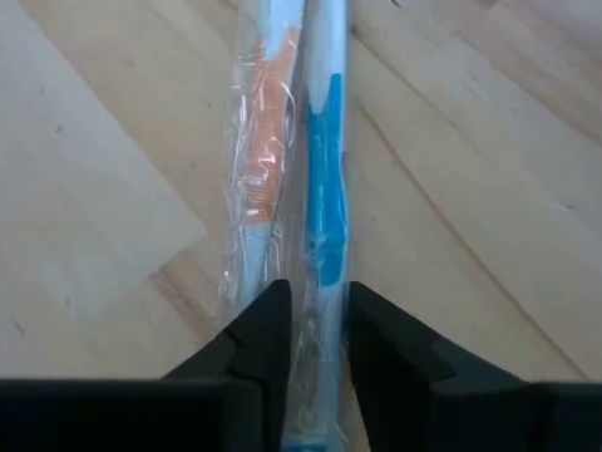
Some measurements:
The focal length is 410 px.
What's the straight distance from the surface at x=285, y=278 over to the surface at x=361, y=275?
The segment joining the surface at x=285, y=278 and the surface at x=361, y=275 has a length of 2.2 cm.
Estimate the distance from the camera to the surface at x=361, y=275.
The z-distance from the camera to the surface at x=361, y=275 is 11.5 cm.
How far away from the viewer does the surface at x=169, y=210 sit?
The scene depth at the surface at x=169, y=210 is 11.5 cm.
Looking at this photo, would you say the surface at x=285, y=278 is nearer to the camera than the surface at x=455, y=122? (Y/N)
Y.
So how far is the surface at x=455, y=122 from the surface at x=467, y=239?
The 3D distance between the surface at x=455, y=122 and the surface at x=467, y=239 comes to 3.8 cm.
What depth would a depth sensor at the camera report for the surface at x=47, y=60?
The picture puts the surface at x=47, y=60 at a depth of 12.4 cm.
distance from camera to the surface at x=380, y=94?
The camera is separated from the surface at x=380, y=94 by 13.2 cm.
